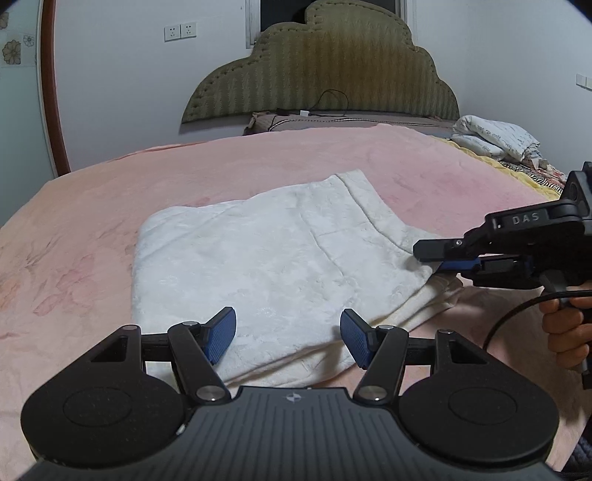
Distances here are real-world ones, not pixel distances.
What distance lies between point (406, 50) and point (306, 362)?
2.095m

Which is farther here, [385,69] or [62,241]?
[385,69]

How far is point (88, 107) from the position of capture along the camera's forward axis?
1.076 meters

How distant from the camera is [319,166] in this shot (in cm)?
50.0

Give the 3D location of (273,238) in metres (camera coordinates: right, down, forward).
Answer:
(-0.016, -0.010, 0.251)

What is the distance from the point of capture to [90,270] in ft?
0.783

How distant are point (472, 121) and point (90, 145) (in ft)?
6.386

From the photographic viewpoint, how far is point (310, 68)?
1.359 m

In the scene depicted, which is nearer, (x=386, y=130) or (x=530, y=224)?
(x=530, y=224)

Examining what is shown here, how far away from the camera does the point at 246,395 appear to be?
0.201 ft

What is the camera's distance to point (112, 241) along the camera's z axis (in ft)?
0.935

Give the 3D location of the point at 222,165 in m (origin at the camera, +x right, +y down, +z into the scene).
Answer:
(-0.132, -0.162, 0.508)

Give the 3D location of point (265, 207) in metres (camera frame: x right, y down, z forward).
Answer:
(-0.026, -0.044, 0.285)

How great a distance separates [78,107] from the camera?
104.7cm

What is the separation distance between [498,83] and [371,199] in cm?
228.1

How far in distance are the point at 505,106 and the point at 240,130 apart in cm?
201.0

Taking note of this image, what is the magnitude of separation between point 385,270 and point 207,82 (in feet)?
4.799

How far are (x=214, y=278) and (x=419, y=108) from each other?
2091 mm

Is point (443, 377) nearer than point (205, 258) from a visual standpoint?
Yes

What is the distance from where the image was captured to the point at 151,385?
60mm

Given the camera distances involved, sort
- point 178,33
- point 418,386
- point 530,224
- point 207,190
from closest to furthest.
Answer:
point 418,386
point 530,224
point 207,190
point 178,33

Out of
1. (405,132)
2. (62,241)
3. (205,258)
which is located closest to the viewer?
(205,258)

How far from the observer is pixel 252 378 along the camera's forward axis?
0.149 m
